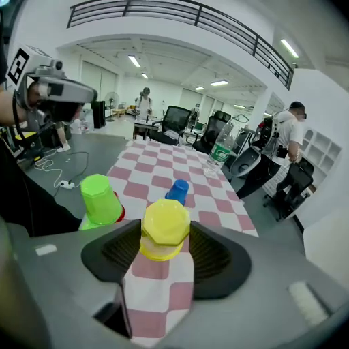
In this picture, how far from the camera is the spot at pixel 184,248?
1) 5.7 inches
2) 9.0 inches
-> 2
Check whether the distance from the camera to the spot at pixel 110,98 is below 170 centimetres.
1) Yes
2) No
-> 2
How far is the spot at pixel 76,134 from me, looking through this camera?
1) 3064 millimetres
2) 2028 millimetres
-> 2
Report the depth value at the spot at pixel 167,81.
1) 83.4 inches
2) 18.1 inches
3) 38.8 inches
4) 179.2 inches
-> 4
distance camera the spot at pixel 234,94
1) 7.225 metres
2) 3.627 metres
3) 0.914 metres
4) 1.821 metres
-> 2
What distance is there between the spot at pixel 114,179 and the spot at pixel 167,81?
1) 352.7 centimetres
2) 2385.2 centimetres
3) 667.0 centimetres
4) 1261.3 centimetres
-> 3
